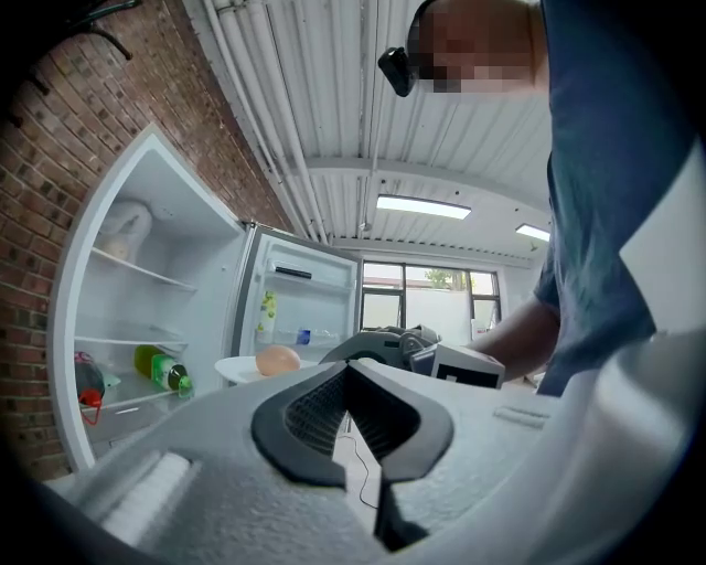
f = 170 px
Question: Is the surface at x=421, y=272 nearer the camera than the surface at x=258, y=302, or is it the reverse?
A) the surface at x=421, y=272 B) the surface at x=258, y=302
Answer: B

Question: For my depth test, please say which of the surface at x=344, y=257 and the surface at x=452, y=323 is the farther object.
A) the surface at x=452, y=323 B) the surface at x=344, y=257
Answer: A

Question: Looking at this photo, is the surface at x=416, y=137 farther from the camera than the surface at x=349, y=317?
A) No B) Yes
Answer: B

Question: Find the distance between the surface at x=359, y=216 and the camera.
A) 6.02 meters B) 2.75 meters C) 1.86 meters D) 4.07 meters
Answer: B

